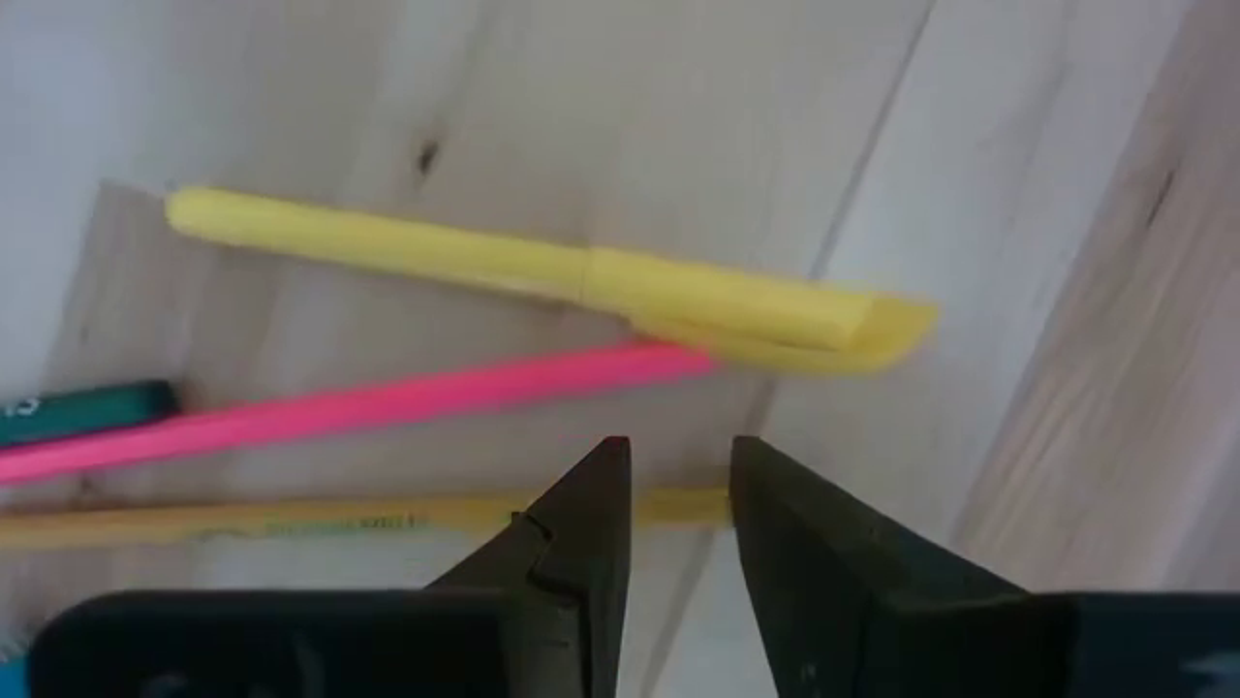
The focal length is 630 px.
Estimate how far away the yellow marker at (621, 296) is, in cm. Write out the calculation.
True size ≈ 13.8 cm
Edge pixels: (169, 219), (915, 346)
Apparent size = √((915 - 169)² + (346 - 219)²) = 757 px
Distance = focal length · true size / apparent size = 630 · 13.8 / 757 = 11.5 cm
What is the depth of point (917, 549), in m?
0.067
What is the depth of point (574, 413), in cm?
12.2
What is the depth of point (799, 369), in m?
0.116
